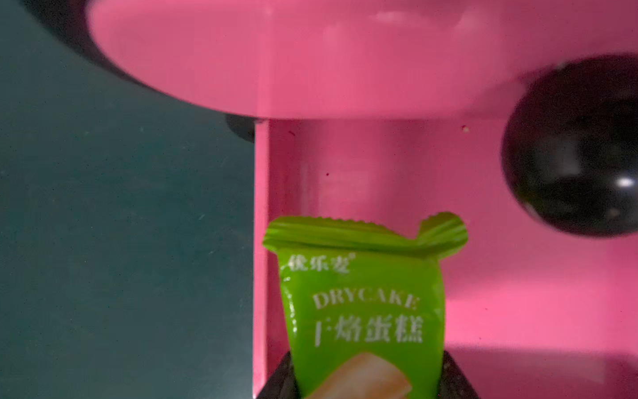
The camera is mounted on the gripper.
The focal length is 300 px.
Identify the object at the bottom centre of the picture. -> It is a green packet of dry cake.
need distance point (16,377) to the spot @ (571,311)
Answer in inches. Answer in a sentence. -> I'd say 11.7 inches.
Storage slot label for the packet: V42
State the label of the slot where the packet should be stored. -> Slot V42
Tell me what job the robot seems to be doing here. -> It seems to be moving a packaged snack into or out of a pink container.
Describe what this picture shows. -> A green snack packet is held at the gripper over a pink, box-like container, with a shiny black rounded object on the right and a dark teal surface on the left.
depth from camera for point (197,64)
Answer in inches. Tell me briefly. -> About 2.6 inches.
Is the spot @ (571,311) located more distant from the camera compared to point (57,344)? True or false? -> False
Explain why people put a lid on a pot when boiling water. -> A lid traps heat, so the water boils faster and uses less energy.
